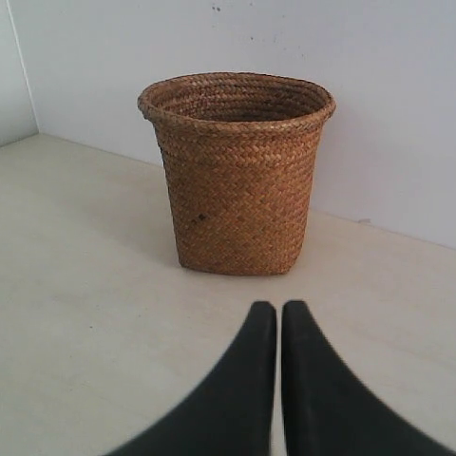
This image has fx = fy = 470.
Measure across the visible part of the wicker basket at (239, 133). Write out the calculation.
True size ≈ 30.9 cm
Edge pixels: (237, 73), (237, 274)
Size in pixels = 274 − 73 = 201 px
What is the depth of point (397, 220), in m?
0.762
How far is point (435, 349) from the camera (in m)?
0.555
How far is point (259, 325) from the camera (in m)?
0.100
